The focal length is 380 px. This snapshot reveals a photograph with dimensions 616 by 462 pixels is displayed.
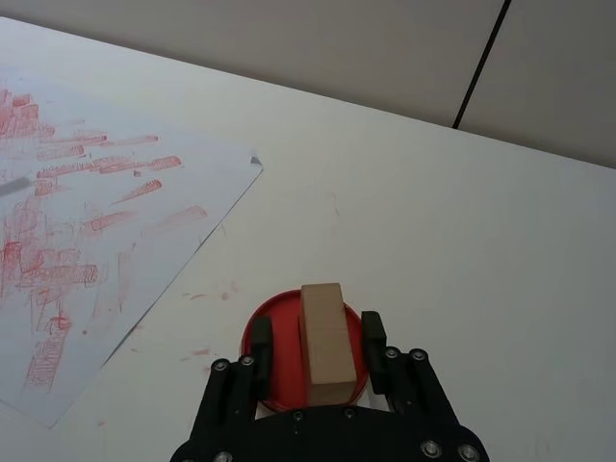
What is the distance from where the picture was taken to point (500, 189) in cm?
29.5

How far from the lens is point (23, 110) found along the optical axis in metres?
0.314

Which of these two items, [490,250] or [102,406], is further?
[490,250]

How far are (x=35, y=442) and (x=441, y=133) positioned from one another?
1.122ft

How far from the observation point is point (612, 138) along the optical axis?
304 millimetres

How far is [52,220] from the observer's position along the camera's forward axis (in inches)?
9.47

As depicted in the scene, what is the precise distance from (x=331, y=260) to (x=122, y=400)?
0.135 meters

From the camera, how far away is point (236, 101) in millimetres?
348

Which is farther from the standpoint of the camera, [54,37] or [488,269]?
[54,37]

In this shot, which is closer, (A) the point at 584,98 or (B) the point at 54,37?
(A) the point at 584,98

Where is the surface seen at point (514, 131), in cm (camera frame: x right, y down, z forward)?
(18.3, -8.8, 33.1)

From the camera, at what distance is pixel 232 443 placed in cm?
10.1

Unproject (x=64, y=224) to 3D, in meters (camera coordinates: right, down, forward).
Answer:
(-0.154, -0.004, 0.240)

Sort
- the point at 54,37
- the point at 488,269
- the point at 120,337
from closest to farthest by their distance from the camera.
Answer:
the point at 120,337, the point at 488,269, the point at 54,37

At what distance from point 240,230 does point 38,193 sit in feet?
0.459

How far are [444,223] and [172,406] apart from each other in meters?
0.204

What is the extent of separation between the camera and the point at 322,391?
0.501ft

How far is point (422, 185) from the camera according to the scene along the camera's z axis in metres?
0.292

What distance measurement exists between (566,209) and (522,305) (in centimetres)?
10.7

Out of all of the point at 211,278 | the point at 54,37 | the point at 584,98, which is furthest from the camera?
the point at 54,37

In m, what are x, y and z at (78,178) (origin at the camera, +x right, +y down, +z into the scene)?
(-0.162, -0.038, 0.268)

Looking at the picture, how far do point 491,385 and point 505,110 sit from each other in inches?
9.27

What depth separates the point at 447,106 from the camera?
339 millimetres
